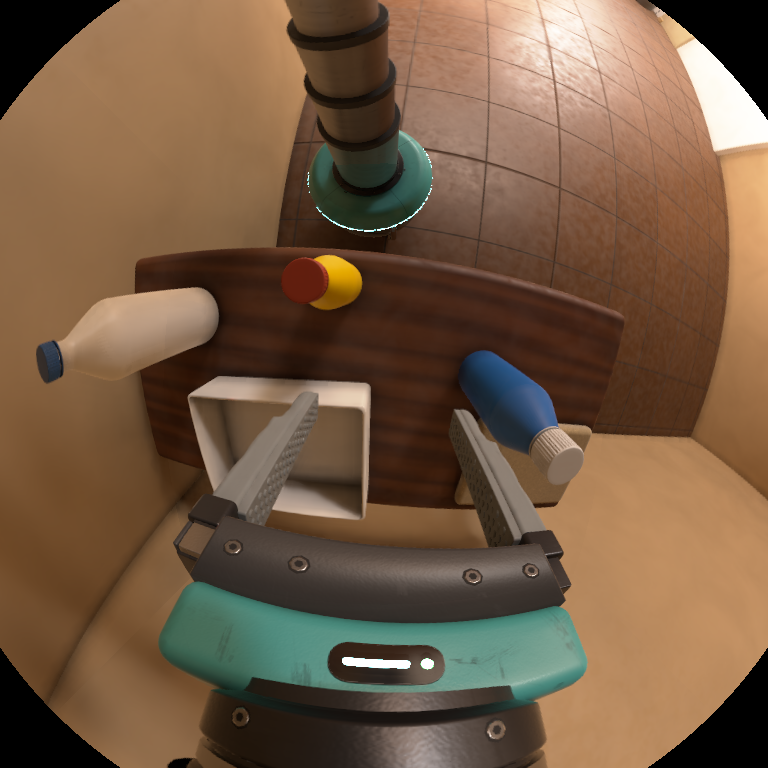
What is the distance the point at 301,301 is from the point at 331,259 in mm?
73

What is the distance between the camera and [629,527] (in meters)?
0.602

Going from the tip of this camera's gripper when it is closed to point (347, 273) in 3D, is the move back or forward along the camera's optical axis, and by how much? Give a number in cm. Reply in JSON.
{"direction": "forward", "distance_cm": 7.9}

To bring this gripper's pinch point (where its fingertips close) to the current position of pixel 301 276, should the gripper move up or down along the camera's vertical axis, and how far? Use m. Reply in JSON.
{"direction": "up", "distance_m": 0.094}

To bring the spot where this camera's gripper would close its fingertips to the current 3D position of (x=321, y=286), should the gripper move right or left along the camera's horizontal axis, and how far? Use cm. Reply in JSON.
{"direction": "left", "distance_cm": 4.5}

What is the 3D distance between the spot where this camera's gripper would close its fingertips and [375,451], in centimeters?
26.3

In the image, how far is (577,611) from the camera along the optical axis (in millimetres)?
376

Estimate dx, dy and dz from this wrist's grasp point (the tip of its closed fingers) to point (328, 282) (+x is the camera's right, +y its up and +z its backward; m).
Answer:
(-0.042, 0.093, -0.029)

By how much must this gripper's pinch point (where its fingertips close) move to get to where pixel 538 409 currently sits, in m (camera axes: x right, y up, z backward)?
(0.126, -0.003, -0.039)

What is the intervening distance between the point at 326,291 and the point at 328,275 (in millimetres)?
23

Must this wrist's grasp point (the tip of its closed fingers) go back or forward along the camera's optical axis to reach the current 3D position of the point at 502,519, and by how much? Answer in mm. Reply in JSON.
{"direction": "back", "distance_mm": 85}

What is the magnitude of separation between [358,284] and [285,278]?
12.4 cm

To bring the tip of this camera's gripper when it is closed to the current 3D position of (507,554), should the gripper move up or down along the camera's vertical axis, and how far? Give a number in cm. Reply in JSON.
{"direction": "down", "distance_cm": 2.3}

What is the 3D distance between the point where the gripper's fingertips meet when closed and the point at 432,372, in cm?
21.8

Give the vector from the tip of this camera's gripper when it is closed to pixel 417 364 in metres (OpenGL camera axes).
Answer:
(0.044, 0.044, -0.202)

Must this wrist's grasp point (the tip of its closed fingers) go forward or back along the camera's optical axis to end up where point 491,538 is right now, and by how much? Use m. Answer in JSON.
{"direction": "back", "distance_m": 0.081}

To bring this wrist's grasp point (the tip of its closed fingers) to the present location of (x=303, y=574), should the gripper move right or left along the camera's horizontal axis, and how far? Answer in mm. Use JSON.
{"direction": "left", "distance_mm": 17}

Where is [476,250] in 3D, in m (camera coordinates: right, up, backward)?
(0.381, 0.551, -1.026)

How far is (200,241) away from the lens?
1.803 ft

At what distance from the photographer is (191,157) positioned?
1.279ft
